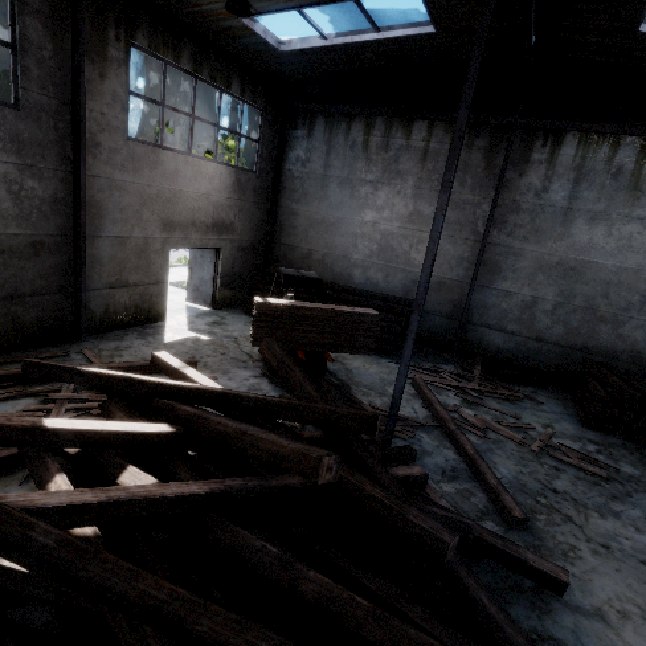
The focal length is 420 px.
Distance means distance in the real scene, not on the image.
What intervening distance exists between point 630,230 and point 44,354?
50.1 ft

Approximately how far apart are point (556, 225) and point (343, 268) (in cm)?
699

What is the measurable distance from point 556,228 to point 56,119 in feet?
42.9

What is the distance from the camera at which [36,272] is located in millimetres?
9219

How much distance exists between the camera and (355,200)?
15272mm

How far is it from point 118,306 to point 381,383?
7.27 m

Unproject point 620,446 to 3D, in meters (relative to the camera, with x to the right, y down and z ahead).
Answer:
(6.76, 2.83, 9.48)

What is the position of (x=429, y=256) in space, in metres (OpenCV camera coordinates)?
(1.60, -0.99, 6.38)

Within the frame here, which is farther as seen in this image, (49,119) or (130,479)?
(49,119)

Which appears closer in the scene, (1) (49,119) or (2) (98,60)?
(1) (49,119)

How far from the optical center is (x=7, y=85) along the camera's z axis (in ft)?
90.1

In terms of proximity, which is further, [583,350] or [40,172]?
[583,350]

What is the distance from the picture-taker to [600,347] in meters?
12.7

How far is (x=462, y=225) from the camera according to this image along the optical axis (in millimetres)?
13864

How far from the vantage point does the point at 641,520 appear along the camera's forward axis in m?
6.80

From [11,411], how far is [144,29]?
8.94 m

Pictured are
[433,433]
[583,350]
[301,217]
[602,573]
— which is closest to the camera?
[602,573]

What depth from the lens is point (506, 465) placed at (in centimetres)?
785

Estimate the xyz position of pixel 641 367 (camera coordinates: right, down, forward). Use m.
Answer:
(9.34, 1.32, 12.34)

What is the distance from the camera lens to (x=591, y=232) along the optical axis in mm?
12396

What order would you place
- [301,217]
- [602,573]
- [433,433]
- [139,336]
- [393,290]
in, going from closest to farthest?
[602,573] → [433,433] → [139,336] → [393,290] → [301,217]

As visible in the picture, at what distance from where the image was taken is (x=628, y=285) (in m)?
12.2

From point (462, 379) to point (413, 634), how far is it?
32.1ft
